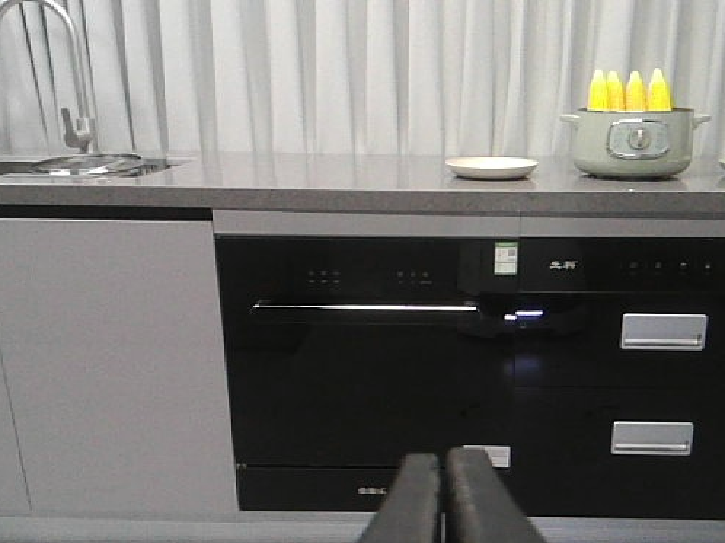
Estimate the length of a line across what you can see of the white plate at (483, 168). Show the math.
True span ≈ 16.6 cm
Edge pixels: (452, 168), (533, 168)
Apparent span = 533 − 452 = 81 px
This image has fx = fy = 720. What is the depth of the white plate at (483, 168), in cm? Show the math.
Distance = focal length × true span / apparent span = 720 × 16.6 / 81 = 147.6 cm
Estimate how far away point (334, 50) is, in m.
1.857
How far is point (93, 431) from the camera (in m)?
1.523
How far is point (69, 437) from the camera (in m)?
1.528
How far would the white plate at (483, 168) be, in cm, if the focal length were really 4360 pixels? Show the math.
Distance = focal length × true span / apparent span = 4360 × 16.6 / 81 = 893.5 cm
